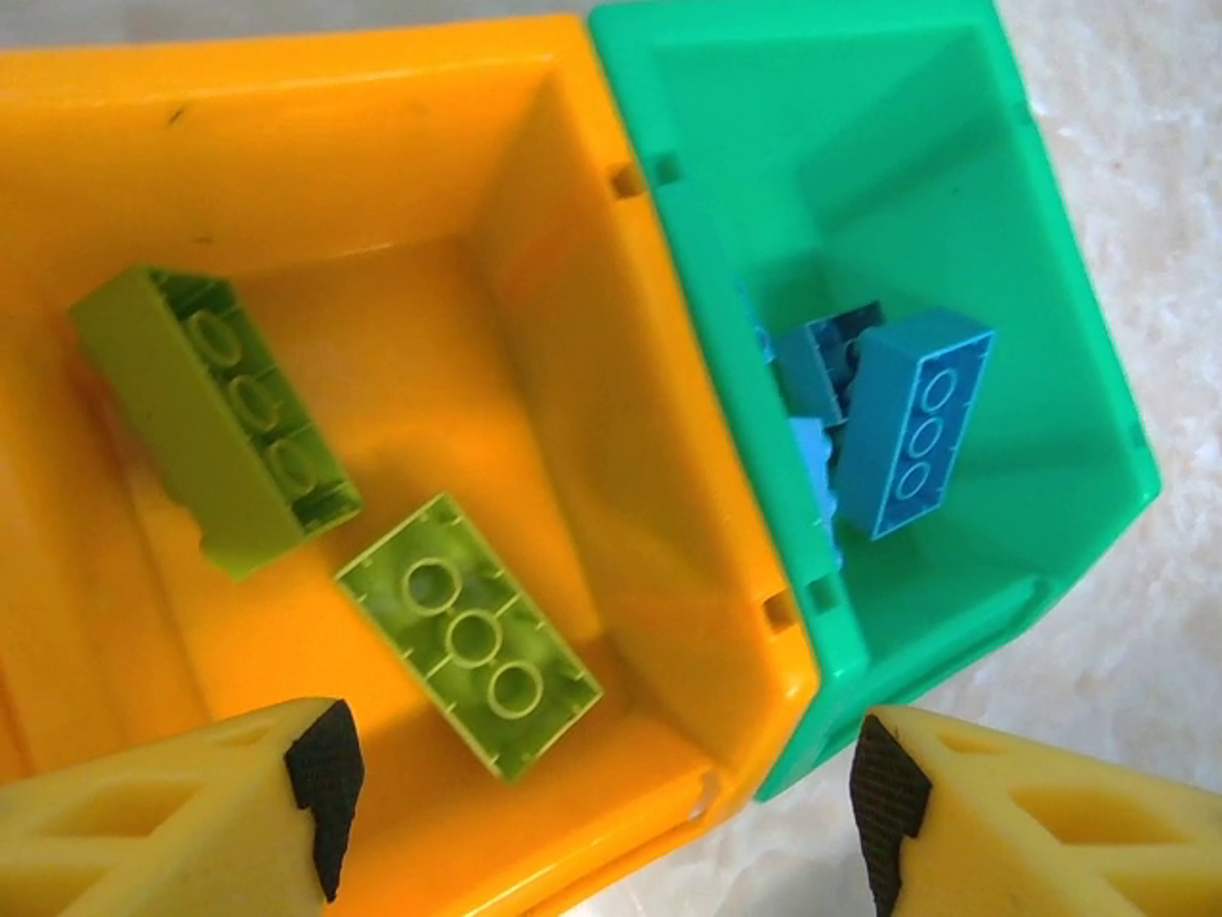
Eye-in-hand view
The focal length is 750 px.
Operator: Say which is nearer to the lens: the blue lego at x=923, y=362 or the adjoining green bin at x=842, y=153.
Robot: The blue lego.
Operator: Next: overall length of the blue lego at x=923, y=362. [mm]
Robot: 69 mm.
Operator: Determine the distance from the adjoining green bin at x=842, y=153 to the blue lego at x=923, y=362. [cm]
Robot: 8.2 cm.
